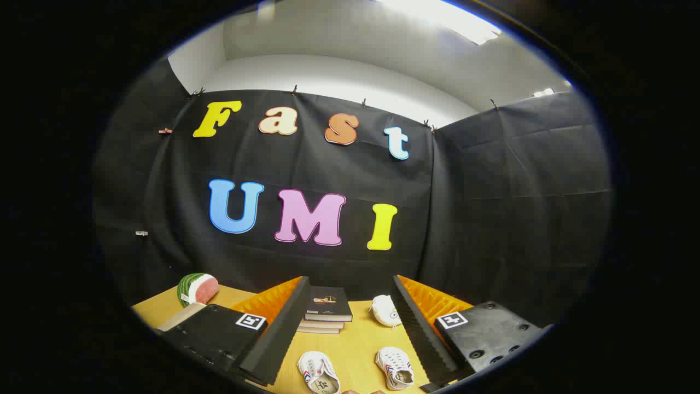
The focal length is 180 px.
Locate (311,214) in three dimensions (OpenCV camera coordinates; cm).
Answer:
(-22.2, 6.6, 92.3)

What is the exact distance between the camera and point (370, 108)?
3.684 ft

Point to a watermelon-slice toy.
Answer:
(197,288)

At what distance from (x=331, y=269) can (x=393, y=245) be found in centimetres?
41.3

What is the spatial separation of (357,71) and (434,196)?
4.729 ft

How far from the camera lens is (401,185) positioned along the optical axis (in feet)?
3.713

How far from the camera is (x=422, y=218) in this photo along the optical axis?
3.831 ft

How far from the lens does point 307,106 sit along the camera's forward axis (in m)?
0.969

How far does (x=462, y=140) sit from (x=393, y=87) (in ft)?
2.799

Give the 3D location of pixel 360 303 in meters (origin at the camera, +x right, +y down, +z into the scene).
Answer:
(0.028, 0.564, 0.753)

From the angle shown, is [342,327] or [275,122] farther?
[275,122]

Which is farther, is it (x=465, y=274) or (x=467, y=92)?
(x=467, y=92)

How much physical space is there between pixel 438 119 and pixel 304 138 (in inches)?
51.96

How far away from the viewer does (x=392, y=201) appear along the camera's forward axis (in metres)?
1.097

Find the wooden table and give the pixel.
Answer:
(355, 345)

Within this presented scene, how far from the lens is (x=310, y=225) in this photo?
91.3 cm

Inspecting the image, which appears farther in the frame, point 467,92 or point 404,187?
point 467,92

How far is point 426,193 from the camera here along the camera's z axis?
1204 millimetres

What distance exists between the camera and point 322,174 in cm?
95.8

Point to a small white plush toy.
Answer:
(385, 311)
